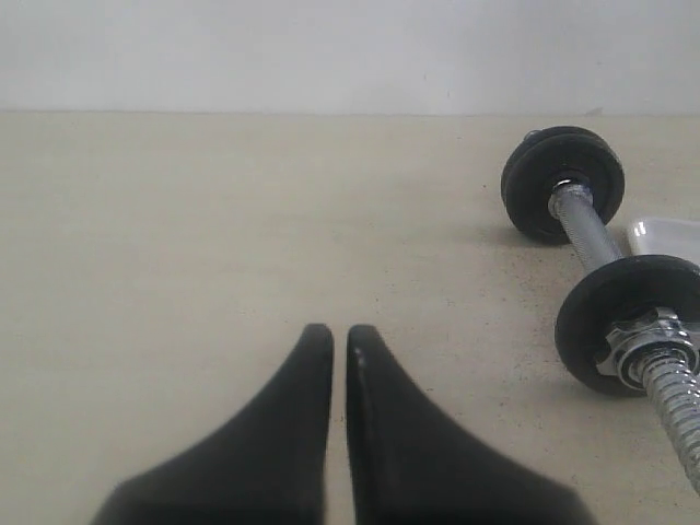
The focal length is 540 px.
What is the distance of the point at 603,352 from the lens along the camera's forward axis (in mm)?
268

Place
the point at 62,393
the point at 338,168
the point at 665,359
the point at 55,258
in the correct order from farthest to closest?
1. the point at 338,168
2. the point at 55,258
3. the point at 62,393
4. the point at 665,359

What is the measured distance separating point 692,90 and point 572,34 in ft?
0.53

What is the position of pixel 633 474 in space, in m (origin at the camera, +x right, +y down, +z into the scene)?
(0.143, 0.118, 0.272)

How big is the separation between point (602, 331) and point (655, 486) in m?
0.08

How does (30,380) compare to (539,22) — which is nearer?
(30,380)

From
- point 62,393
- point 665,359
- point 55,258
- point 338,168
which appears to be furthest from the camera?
point 338,168

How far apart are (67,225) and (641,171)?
52.1 centimetres

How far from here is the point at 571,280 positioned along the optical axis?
39.3 centimetres

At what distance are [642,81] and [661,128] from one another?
5.8 cm

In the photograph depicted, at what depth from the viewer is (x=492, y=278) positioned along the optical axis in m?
0.39

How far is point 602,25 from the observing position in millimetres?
577

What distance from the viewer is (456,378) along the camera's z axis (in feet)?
1.05

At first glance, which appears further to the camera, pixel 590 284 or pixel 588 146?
pixel 588 146

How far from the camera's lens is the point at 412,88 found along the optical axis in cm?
61.9

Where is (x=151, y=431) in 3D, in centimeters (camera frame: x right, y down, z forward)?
(-10.4, 10.3, 28.9)

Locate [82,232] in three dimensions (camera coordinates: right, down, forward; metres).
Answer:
(-0.212, -0.004, 0.433)

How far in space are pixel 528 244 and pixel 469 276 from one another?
66mm

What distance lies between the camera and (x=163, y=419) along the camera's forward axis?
0.29 metres

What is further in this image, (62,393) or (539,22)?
(539,22)

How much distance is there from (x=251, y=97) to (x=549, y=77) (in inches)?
13.40

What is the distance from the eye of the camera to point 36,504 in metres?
0.26

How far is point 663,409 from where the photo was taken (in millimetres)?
230
